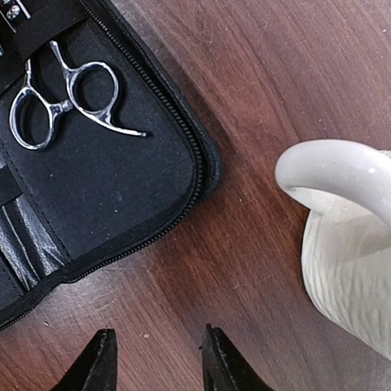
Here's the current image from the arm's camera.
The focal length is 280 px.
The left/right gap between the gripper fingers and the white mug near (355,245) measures 7.5 centimeters to the right.
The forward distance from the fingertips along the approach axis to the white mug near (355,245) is 0.8 centimeters.
